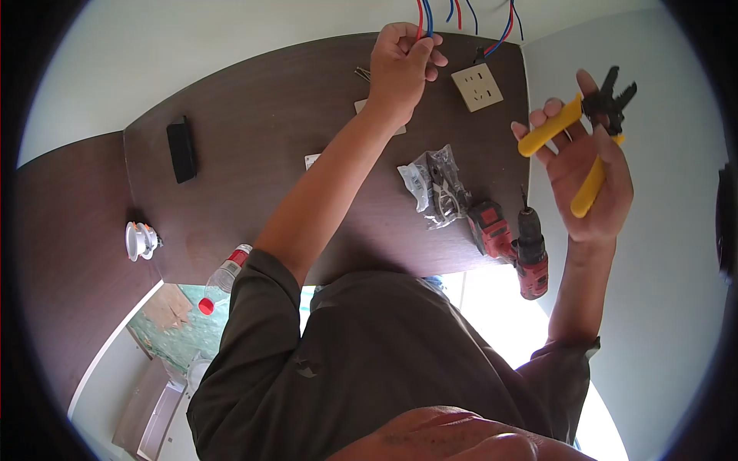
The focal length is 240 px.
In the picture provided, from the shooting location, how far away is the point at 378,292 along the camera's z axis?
40.0 centimetres

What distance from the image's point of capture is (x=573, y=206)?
15.4 centimetres

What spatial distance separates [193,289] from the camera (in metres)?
1.511

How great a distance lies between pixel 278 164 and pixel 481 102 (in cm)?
42.9

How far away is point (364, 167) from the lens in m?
0.271

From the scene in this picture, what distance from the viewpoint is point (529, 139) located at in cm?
17.7

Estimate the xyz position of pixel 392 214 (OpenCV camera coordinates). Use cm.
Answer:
(3.8, -2.0, 51.8)

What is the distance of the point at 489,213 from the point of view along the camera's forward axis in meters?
0.466

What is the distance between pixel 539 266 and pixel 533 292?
5.3cm

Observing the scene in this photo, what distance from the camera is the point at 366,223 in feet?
1.754

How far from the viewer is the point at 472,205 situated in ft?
1.668

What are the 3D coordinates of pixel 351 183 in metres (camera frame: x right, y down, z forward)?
(-0.028, -0.047, 0.275)

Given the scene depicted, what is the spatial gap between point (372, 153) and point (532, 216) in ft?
0.764

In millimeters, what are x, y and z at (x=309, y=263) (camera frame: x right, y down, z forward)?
(-83, 51, 288)

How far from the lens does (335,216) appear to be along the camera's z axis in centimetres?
29.2

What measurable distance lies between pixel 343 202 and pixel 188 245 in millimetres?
585
